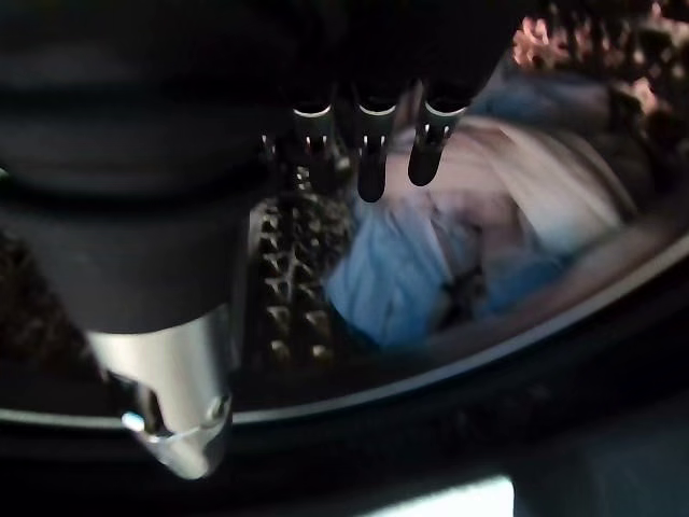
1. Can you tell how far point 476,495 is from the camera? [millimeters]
122 millimeters
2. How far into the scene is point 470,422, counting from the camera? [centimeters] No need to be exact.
13 centimeters
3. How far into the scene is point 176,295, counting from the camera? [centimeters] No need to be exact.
6 centimeters
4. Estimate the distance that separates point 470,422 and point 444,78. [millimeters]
120 millimeters
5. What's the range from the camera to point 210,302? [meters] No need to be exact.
0.07 meters
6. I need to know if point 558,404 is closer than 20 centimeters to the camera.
yep
